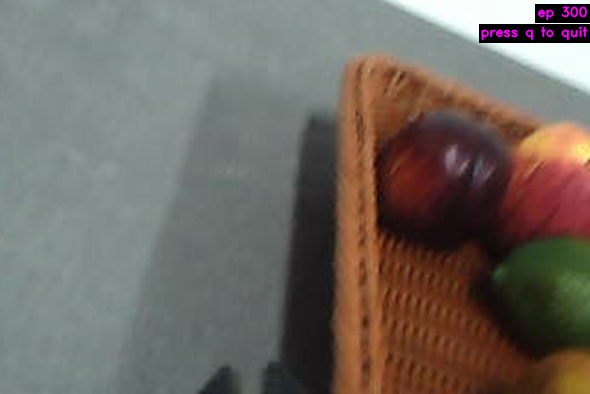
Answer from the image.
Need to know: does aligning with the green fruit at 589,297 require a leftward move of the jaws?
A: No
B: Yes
A
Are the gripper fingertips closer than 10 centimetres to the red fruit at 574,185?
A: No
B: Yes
A
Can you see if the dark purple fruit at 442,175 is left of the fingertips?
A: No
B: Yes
A
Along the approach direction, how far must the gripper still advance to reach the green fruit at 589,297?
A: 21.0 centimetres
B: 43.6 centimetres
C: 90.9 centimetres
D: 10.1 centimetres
A
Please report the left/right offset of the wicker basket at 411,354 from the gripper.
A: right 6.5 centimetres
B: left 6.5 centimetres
A
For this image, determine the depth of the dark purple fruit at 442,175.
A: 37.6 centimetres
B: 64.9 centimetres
A
